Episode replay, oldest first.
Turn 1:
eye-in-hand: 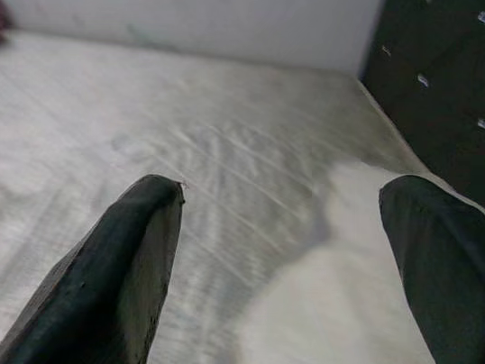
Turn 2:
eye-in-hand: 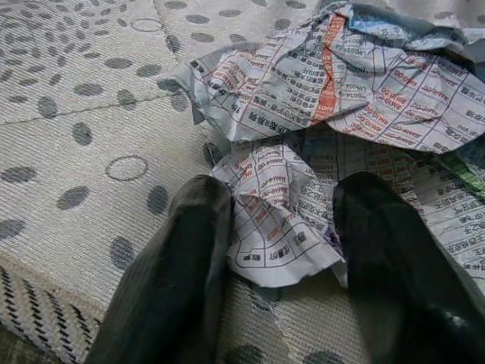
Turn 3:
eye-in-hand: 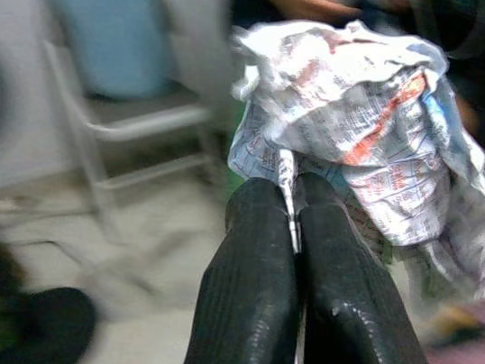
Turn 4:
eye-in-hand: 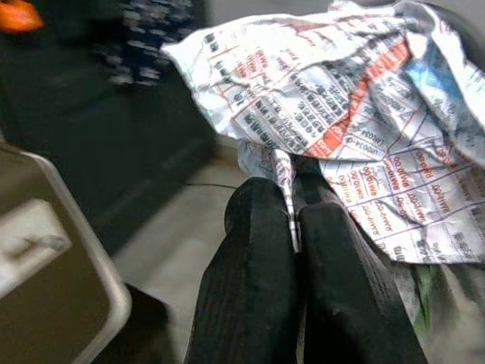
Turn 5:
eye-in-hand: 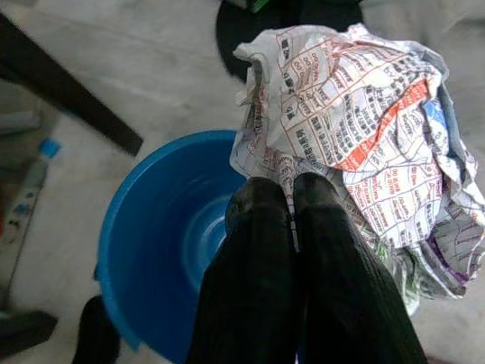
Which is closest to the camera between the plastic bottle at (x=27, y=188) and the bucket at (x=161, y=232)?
the bucket
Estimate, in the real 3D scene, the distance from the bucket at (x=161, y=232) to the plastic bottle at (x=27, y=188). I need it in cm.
33 centimeters
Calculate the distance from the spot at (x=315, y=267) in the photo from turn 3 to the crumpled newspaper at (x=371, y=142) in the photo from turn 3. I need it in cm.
6 centimeters
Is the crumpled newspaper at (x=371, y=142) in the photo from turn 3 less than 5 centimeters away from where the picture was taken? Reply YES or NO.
NO
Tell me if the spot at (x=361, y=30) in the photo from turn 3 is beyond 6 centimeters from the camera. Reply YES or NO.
YES
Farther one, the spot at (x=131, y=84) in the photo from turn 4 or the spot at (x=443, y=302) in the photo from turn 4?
the spot at (x=131, y=84) in the photo from turn 4
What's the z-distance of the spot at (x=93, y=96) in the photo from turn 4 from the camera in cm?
95 centimeters
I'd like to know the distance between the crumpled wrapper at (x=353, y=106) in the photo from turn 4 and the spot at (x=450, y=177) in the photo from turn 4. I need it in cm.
3 centimeters
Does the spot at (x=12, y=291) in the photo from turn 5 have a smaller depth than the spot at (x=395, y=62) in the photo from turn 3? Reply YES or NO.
NO
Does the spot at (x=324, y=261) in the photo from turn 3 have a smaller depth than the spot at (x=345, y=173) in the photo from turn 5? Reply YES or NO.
YES
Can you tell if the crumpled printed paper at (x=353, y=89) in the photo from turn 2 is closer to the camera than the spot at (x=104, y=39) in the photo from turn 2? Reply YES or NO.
YES
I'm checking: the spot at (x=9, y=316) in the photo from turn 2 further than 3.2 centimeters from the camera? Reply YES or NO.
YES
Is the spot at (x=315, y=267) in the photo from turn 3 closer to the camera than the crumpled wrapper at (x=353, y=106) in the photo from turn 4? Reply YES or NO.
YES
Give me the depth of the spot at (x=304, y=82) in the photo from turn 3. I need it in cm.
10 centimeters
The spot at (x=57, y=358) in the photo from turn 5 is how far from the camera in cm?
64 centimeters
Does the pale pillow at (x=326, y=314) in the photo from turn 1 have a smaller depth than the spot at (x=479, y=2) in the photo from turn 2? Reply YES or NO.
NO
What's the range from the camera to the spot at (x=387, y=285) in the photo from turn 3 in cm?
6 centimeters
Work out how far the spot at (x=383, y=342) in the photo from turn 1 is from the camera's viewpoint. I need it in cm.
33 centimeters
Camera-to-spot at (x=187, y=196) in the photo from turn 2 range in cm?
9 centimeters
